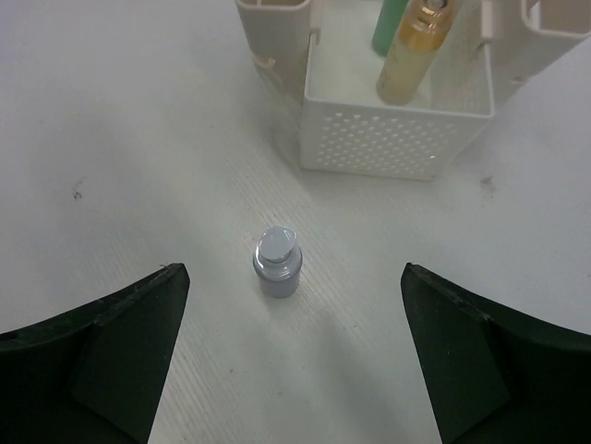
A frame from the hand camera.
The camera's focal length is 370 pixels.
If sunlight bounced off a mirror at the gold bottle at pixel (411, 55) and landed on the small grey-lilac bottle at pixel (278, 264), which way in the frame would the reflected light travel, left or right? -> Left
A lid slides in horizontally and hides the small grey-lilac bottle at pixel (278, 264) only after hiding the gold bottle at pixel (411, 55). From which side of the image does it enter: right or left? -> Right
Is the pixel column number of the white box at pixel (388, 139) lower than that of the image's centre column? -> No
